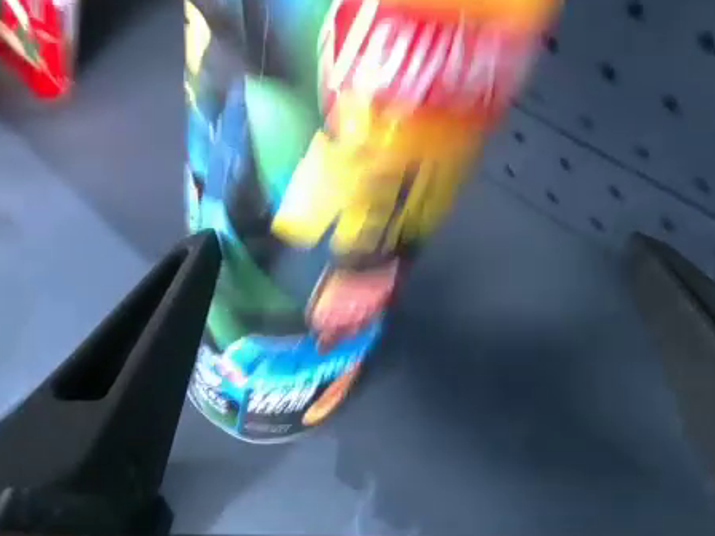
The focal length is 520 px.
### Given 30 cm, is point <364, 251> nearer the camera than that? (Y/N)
Y

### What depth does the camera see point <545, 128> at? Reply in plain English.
Point <545, 128> sits 22.5 cm from the camera.

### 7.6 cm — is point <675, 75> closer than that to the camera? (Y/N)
N

